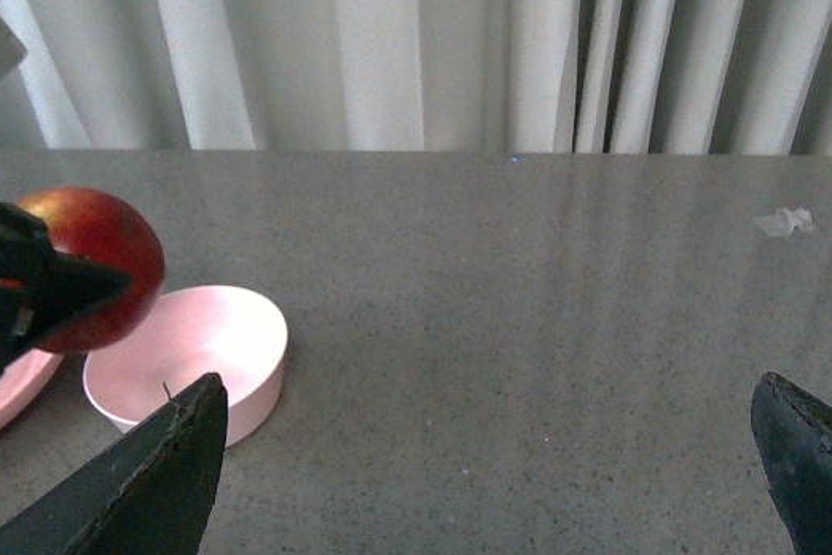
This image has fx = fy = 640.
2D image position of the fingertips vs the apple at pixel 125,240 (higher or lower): lower
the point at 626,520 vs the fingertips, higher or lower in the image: lower
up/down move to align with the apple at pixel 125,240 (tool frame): 8.1 cm down
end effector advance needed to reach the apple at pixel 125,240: 19.3 cm
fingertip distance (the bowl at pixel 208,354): 37.7 cm
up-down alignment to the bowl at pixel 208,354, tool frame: 21.2 cm down
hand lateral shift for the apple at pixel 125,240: 16.1 cm to the left
